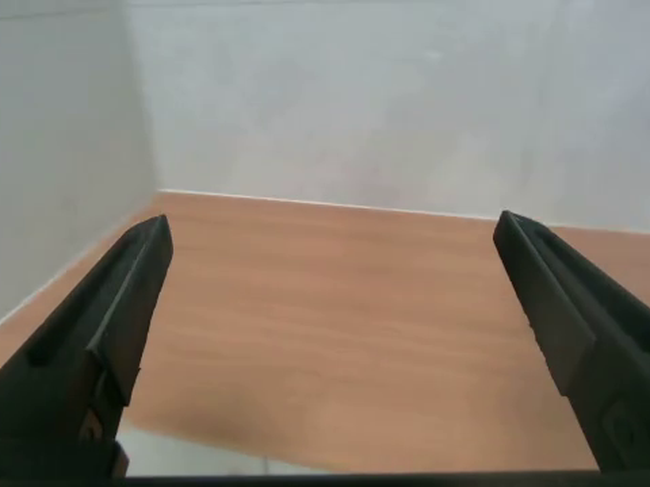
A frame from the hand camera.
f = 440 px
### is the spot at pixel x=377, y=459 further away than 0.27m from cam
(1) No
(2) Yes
2

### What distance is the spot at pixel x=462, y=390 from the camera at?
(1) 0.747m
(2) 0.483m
2

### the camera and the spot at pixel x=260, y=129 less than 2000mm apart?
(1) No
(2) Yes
2

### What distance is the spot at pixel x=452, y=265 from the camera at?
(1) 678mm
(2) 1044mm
1

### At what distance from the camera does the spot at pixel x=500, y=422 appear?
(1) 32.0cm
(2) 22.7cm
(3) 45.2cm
3

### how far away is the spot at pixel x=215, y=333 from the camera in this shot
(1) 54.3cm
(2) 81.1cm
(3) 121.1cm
1

